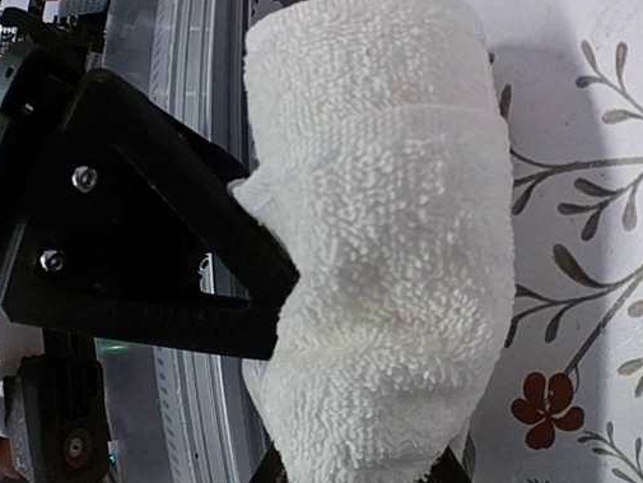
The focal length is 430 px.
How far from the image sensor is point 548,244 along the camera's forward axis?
8.3 cm

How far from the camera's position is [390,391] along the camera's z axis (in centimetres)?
6.8

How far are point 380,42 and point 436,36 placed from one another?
0.037 feet

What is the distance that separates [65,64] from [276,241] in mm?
72

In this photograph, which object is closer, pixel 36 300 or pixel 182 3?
pixel 36 300

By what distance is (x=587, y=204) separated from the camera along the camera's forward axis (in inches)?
2.97

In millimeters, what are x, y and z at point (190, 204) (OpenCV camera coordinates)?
(-29, -8, 92)

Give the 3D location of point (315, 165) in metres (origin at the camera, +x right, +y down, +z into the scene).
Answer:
(-0.001, -0.013, 0.074)

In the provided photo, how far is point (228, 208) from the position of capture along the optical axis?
93 millimetres

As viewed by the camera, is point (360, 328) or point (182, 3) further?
point (182, 3)

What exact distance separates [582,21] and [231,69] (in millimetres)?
197

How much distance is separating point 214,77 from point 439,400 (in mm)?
214

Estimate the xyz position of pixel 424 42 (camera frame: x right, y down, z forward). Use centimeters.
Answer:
(1.9, -3.7, 7.4)

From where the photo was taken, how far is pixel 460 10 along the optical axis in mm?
76

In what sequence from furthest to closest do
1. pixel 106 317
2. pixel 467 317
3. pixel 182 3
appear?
pixel 182 3
pixel 106 317
pixel 467 317

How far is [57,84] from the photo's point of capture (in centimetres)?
9.1

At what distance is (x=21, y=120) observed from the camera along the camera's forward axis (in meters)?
0.09

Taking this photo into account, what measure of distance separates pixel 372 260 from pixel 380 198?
10 mm

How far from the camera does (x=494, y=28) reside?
3.56 inches

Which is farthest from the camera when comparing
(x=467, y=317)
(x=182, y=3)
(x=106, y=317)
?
(x=182, y=3)

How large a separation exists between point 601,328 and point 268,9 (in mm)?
181

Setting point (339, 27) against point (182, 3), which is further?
point (182, 3)

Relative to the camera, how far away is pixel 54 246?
0.298 ft
